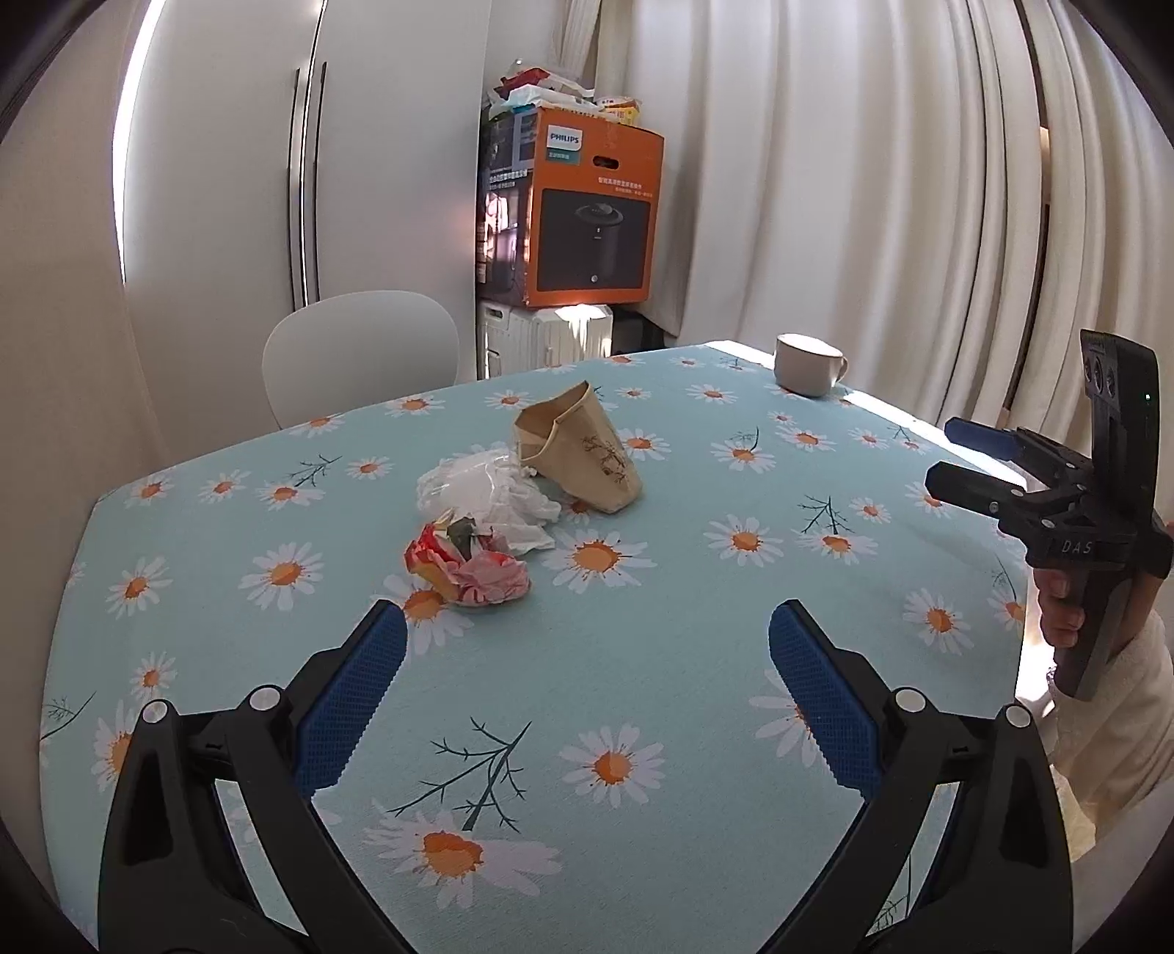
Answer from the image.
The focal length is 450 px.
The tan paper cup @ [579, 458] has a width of 2 in.
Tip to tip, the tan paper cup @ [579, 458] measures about 3 in.
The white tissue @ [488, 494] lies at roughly 10 in from the camera.
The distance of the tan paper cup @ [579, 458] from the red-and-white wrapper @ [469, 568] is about 5 in.
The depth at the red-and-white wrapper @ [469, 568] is 8 in.
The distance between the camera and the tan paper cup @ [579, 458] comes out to 12 in.
